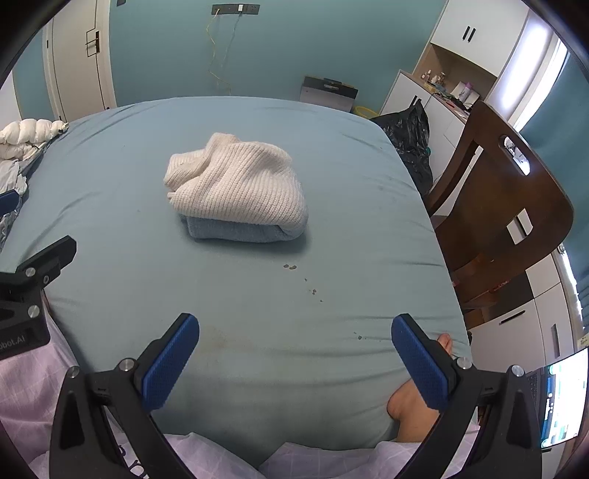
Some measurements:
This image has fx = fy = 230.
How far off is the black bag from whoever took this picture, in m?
around 1.35 meters
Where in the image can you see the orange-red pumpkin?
not in the image
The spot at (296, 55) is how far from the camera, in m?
around 1.43 meters
